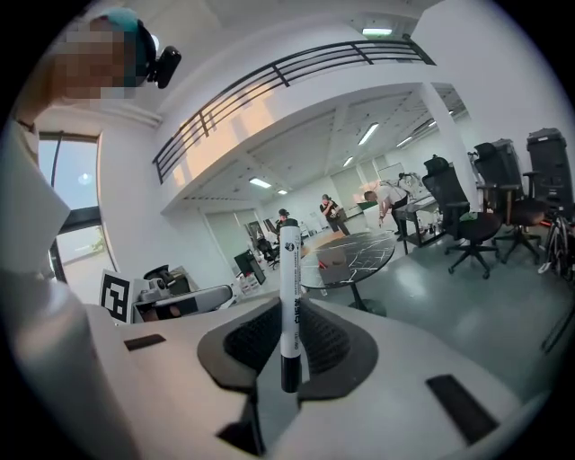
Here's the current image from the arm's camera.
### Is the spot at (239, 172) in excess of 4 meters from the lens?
No.

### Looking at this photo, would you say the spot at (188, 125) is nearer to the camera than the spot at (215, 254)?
Yes.

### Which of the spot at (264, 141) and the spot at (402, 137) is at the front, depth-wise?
The spot at (264, 141).

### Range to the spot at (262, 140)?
2.20 meters.

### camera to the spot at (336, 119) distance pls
2.17 meters.

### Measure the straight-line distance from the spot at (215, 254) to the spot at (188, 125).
3.07 meters.

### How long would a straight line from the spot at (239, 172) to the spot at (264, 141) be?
1.13 meters.

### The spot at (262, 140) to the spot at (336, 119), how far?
1.53 meters.

